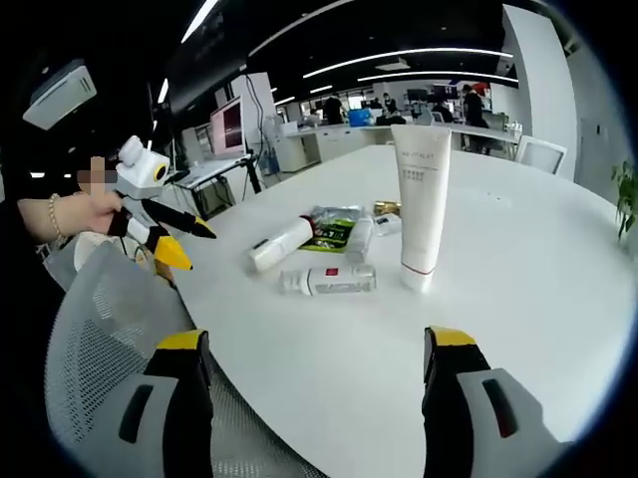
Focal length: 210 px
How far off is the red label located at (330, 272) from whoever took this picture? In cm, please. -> 25.8 cm
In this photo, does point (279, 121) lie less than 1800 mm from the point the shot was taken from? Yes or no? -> no
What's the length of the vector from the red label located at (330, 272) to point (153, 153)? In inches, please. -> 11.2 in
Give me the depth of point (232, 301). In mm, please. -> 289 mm
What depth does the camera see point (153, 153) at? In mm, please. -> 198 mm
